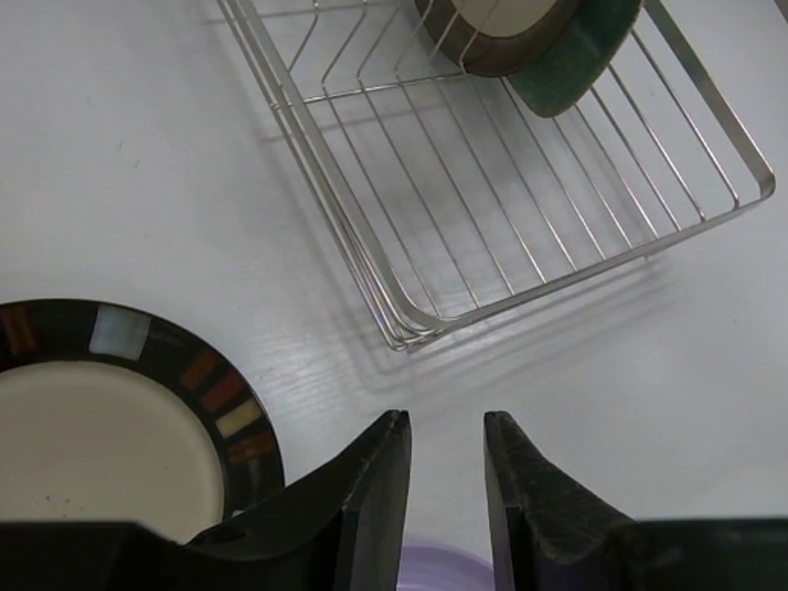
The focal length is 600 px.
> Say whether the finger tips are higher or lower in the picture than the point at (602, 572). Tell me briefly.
In the picture, the finger tips appear higher than the point at (602, 572).
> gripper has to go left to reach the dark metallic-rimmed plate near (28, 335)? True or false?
True
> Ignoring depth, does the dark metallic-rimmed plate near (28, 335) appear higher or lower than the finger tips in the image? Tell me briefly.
The dark metallic-rimmed plate near (28, 335) is higher in the image.
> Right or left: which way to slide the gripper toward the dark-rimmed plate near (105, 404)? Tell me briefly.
Pretty sure it's left.
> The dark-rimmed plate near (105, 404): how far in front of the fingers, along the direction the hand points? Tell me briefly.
4.1 inches ahead.
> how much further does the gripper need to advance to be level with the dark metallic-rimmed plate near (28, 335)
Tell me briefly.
Around 5.0 inches to go.
